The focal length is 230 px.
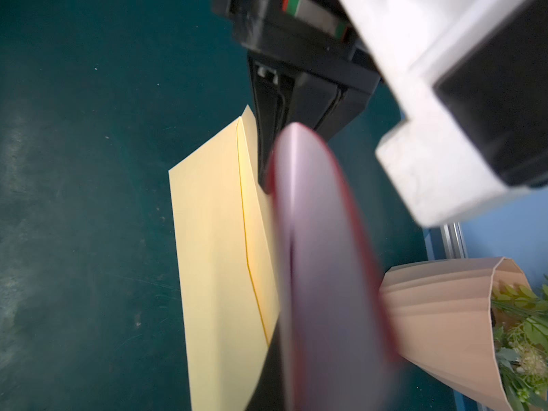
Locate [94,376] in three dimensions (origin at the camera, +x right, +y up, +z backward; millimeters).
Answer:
(-175, -155, -243)

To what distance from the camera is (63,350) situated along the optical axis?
236 millimetres

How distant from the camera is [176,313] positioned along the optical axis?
0.284 meters

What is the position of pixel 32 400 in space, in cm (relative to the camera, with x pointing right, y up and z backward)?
(-21.1, -15.9, -22.2)

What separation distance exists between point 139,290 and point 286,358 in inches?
9.94

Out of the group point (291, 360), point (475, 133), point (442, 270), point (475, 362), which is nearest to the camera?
point (475, 133)

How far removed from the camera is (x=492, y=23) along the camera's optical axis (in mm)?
41

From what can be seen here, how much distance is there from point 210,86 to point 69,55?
161 millimetres

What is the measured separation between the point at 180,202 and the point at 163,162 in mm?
61

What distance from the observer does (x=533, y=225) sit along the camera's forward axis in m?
0.398

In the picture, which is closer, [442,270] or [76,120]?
[76,120]

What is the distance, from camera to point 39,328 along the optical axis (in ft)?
0.754

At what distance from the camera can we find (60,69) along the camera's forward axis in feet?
0.860

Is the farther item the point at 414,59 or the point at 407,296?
the point at 407,296

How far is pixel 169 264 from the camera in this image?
0.288 meters

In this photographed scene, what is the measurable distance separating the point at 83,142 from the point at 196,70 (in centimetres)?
17.2

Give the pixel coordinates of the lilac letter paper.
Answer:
(326,271)

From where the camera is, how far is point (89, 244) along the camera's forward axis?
255 millimetres
